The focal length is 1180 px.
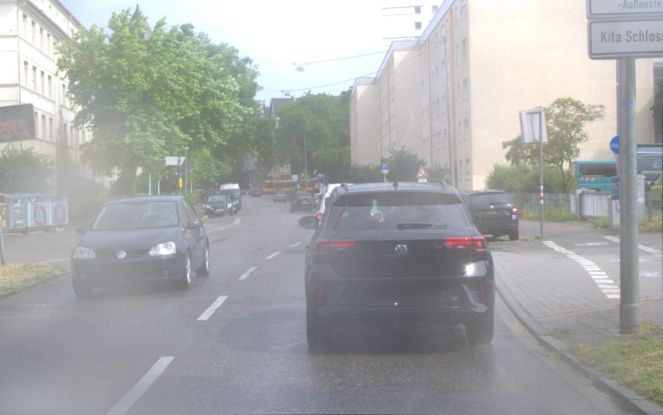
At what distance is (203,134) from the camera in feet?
203

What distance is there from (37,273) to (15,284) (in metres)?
2.05

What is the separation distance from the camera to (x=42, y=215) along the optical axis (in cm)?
4801

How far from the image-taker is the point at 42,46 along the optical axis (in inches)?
3030

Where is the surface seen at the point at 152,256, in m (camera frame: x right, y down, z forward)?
(-2.66, 0.79, 17.82)

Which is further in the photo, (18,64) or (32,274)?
(18,64)

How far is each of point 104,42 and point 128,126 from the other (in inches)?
186

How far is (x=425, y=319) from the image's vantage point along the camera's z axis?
10402 mm

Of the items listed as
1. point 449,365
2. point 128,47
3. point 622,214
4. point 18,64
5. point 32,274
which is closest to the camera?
point 449,365

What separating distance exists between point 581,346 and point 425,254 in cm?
162

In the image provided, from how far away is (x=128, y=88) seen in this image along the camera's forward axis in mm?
59765

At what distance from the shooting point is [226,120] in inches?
2469

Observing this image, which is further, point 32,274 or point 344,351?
point 32,274

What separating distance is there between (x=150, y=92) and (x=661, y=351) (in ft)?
169

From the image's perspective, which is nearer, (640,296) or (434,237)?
(434,237)

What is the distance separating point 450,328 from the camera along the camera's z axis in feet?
34.2

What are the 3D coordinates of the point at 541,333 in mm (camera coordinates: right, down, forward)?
(2134, 1296, 11865)

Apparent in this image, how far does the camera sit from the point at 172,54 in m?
60.5

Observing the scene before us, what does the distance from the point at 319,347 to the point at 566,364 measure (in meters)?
2.18

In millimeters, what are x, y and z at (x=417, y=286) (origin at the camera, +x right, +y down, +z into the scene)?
(773, 723, 10380)

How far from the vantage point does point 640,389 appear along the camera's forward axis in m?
8.53

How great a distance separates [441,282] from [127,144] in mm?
51365

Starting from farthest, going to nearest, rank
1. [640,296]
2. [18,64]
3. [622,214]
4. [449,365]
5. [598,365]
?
[18,64] → [622,214] → [640,296] → [449,365] → [598,365]
